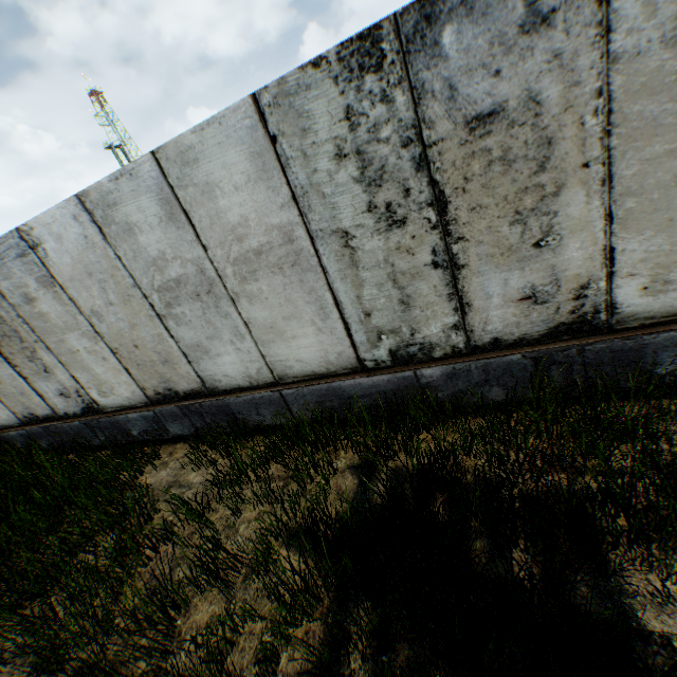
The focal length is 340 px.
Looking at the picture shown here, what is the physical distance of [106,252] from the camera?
4102 millimetres

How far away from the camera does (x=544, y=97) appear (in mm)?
2434

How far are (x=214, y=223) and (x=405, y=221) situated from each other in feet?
6.51

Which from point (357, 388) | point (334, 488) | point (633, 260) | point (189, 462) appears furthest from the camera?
point (189, 462)

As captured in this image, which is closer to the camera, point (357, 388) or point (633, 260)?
point (633, 260)

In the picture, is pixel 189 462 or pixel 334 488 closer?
pixel 334 488

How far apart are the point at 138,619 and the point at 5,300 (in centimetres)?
480

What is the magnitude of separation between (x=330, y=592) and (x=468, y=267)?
3.14m

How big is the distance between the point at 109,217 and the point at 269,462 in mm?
3540

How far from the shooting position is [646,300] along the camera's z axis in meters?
2.96

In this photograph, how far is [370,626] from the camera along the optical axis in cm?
249

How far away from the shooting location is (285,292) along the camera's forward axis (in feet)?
12.4

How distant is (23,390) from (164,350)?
372 centimetres

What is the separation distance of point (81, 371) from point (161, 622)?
13.4ft

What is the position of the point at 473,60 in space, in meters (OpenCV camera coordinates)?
(0.96, -1.99, 2.42)

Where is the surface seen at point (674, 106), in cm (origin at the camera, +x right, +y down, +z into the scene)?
(228, -158, 230)

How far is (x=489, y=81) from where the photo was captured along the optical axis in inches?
96.9

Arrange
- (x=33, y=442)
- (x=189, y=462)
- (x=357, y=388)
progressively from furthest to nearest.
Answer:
1. (x=33, y=442)
2. (x=189, y=462)
3. (x=357, y=388)

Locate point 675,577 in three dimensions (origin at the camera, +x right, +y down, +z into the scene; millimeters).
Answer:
(2134, 1511, 2145)

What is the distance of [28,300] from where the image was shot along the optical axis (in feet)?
16.1

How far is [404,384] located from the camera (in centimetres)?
400

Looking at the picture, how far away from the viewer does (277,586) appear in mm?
2848

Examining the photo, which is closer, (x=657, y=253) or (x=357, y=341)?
(x=657, y=253)
